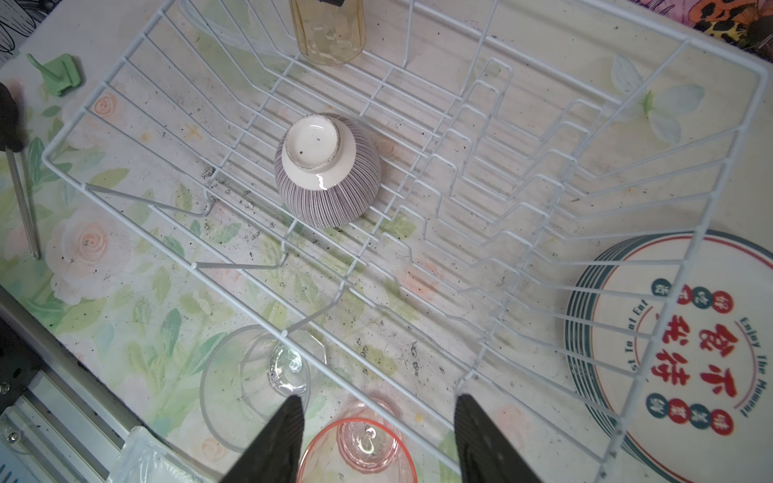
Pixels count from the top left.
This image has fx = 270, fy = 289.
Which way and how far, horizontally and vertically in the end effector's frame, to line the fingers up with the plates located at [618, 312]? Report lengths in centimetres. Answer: right by 21.9 and down by 6.5
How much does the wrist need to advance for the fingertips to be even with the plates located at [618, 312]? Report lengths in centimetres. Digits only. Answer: 13.3
